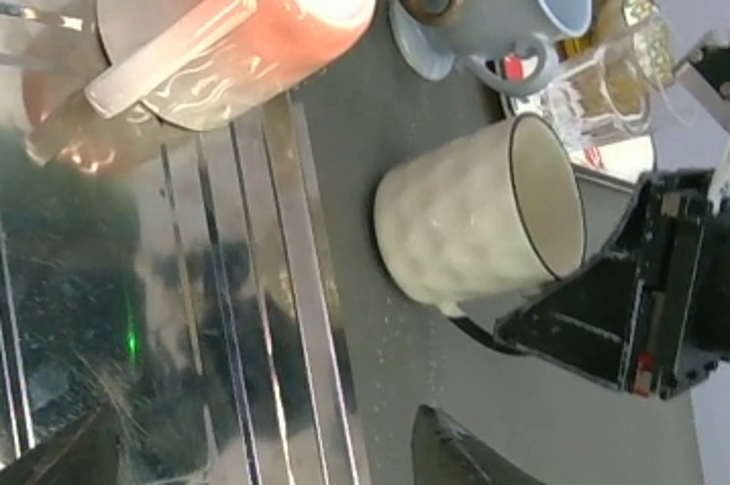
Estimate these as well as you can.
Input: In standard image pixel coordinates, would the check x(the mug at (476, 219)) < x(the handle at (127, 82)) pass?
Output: no
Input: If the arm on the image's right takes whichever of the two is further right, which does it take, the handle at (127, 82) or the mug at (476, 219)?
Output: the mug
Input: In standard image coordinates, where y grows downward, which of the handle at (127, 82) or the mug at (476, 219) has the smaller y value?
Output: the handle
